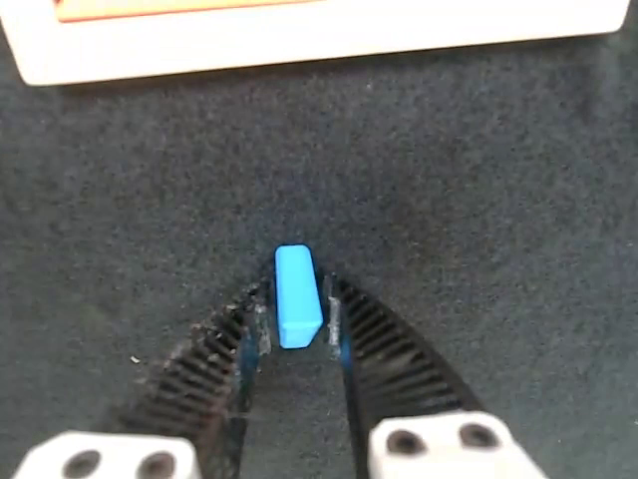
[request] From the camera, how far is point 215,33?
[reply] about 90 millimetres
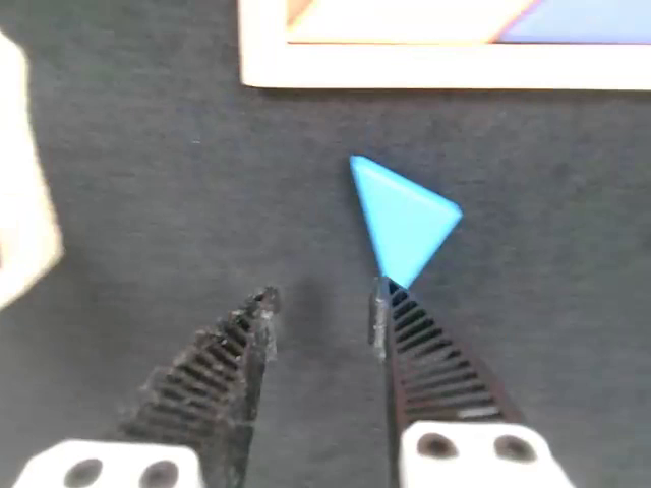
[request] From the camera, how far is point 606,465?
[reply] about 214 millimetres
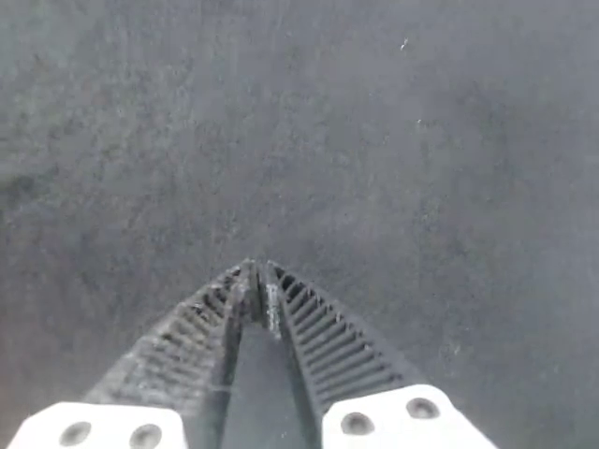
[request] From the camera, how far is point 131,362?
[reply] about 87 millimetres
